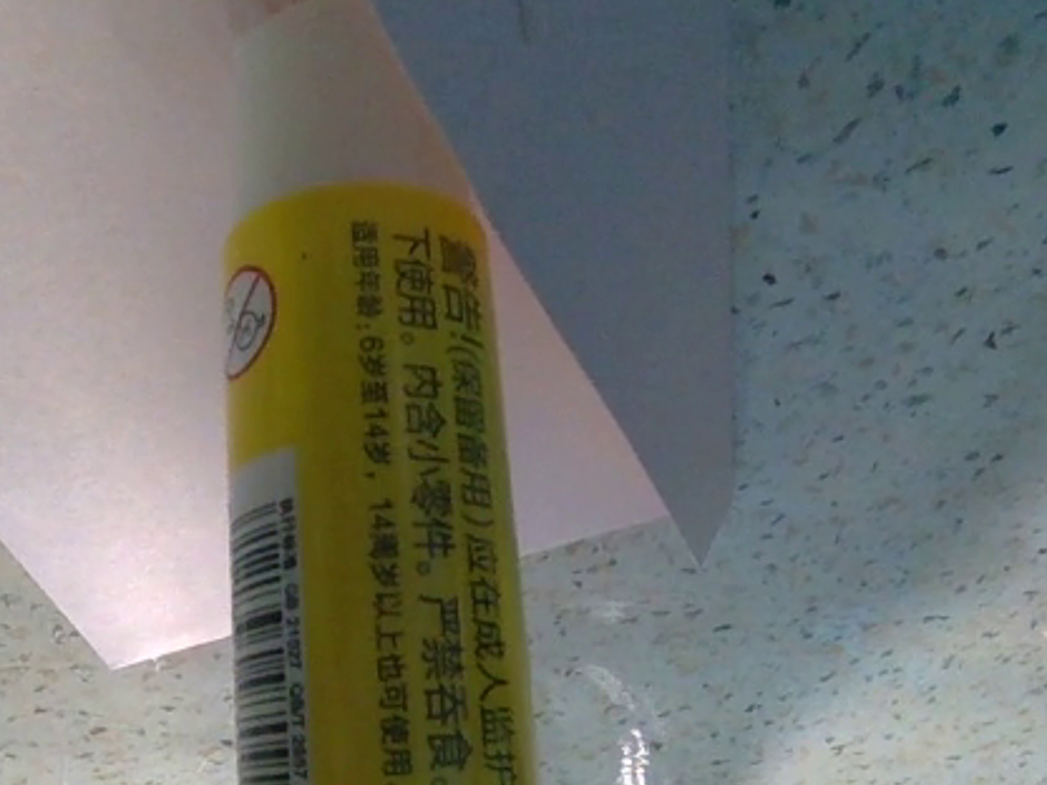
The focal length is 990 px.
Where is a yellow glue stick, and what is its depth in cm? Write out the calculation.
Pixel: (381, 675)
Opposite edges: (233, 541), (512, 526)
Apparent span = sqrt((512 - 233)^2 + (541 - 526)^2) = 279 px
Actual span ≈ 2.3 cm
Distance from the camera = focal length * actual span / apparent span = 990 * 2.3 / 279 = 8.2 cm
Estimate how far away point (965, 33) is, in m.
0.109
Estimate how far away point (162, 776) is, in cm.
20.9
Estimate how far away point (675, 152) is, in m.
0.115
